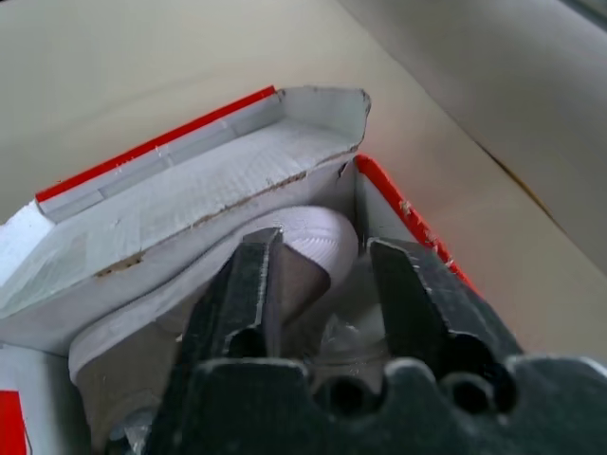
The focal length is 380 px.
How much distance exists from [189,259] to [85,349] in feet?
0.20

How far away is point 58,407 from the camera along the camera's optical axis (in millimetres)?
164

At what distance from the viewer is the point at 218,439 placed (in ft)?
0.17

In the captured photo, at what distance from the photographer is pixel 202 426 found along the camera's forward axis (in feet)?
0.17

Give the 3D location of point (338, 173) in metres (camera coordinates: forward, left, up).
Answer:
(0.171, -0.018, 0.024)

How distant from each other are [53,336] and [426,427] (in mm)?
176

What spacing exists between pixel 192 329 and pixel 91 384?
13.1cm

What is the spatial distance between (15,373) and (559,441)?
189 millimetres

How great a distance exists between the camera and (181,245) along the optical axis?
0.16m

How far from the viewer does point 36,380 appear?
0.531ft

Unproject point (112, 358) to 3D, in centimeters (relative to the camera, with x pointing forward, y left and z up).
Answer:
(16.3, 8.2, -5.8)

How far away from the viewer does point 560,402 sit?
0.05 metres

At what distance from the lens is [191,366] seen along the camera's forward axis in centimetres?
6.6

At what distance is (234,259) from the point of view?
80 millimetres

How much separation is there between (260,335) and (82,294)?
0.13m

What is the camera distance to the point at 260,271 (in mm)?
74

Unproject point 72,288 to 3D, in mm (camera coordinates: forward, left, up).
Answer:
(158, 96, -26)

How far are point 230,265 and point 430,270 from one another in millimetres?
40

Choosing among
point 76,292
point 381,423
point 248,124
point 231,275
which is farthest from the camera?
point 248,124

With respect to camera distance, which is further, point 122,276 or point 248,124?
point 248,124

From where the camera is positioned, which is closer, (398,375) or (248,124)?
(398,375)

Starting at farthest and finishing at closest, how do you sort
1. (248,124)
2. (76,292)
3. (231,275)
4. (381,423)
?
(248,124)
(76,292)
(231,275)
(381,423)

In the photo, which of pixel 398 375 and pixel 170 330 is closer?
pixel 398 375
